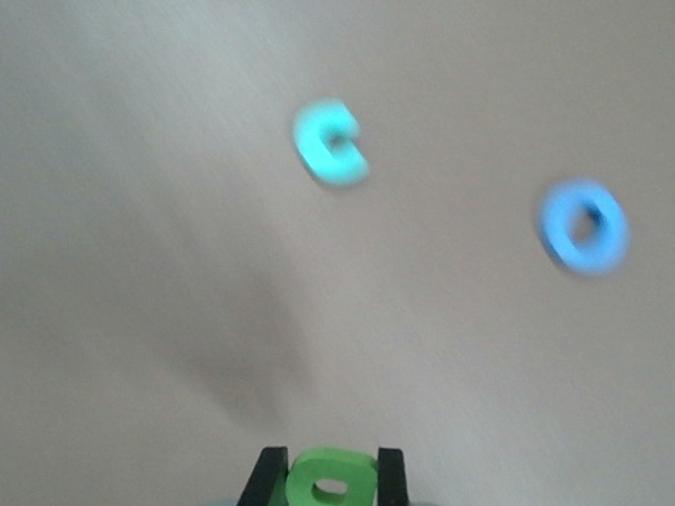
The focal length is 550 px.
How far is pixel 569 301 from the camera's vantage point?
214 mm

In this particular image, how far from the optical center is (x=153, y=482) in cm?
19.8

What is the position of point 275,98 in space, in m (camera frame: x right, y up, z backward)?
(-0.022, 0.055, -0.203)

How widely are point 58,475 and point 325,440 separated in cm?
9.6

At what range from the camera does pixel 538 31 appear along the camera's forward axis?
8.36 inches

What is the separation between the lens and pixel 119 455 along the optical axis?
0.20 meters

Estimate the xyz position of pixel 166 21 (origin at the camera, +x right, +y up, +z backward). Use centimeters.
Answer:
(-5.9, 8.0, -19.9)

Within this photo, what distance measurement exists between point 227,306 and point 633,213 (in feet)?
0.54

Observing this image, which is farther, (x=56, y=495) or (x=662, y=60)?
(x=662, y=60)

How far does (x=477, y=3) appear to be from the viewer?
21.0 cm

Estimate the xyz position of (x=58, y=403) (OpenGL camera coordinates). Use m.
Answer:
(-0.098, -0.053, -0.195)

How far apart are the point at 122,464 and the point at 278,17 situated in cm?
17.0

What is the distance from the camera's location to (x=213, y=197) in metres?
0.20

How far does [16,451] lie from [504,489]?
0.599 ft

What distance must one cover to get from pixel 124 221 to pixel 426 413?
132mm

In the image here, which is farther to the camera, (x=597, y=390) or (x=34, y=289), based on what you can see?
(x=597, y=390)

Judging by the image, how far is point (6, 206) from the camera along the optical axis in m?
0.19

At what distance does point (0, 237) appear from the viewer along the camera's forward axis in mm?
194

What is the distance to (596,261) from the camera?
210 mm

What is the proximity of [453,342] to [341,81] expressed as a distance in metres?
0.11
